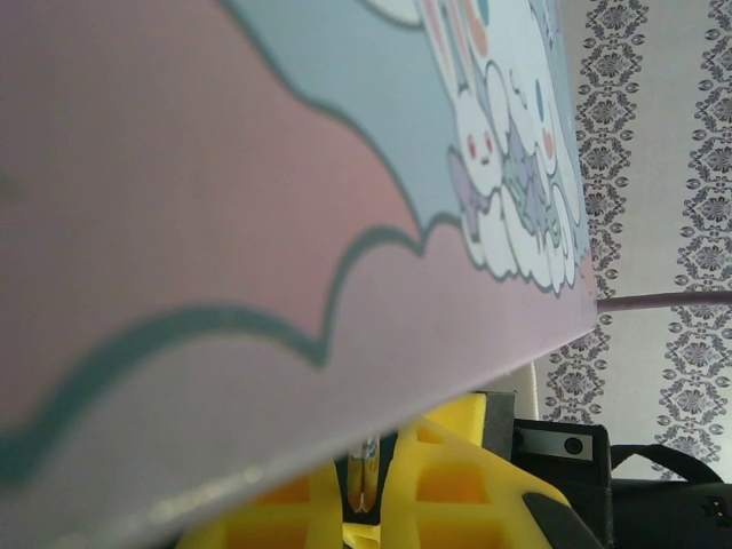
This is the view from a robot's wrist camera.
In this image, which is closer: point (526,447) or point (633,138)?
point (526,447)

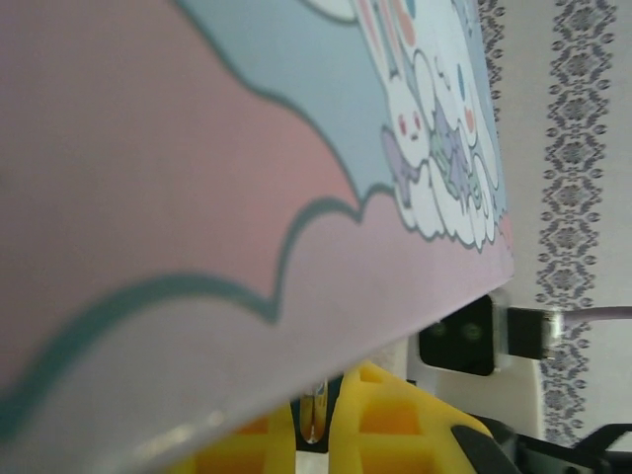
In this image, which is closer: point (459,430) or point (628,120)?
point (459,430)

